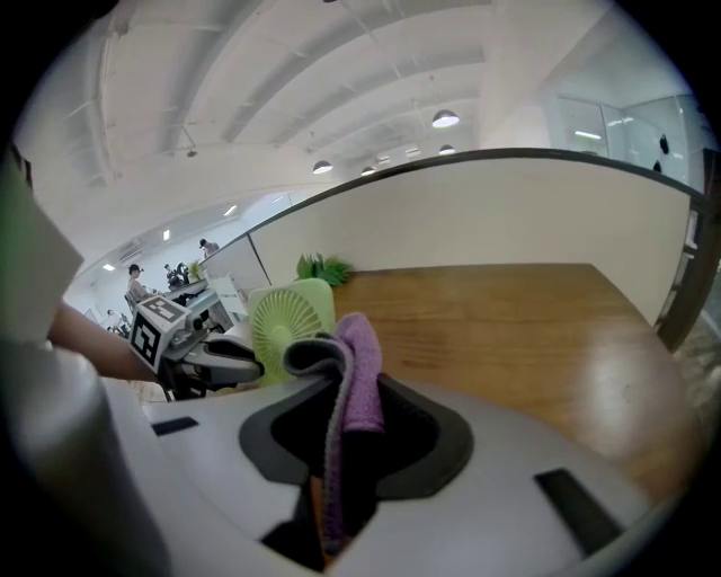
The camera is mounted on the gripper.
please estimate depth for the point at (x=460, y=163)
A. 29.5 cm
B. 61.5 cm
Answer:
A
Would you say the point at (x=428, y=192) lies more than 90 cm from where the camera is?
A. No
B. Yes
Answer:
A
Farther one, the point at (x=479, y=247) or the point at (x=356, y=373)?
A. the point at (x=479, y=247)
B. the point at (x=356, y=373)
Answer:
A
